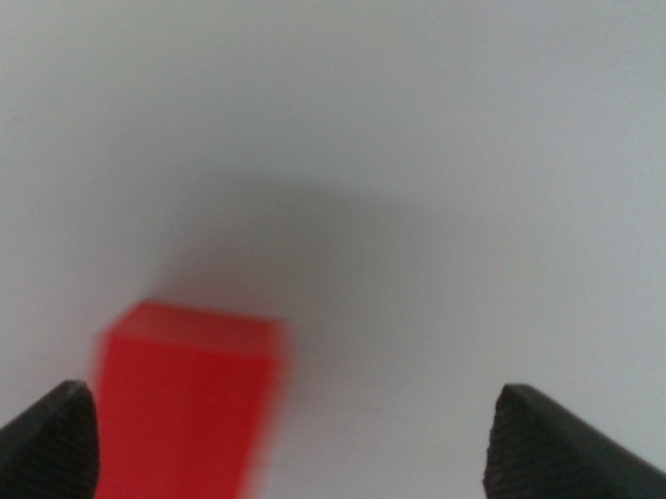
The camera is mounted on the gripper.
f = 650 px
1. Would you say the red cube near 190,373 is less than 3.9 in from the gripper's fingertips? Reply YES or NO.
YES
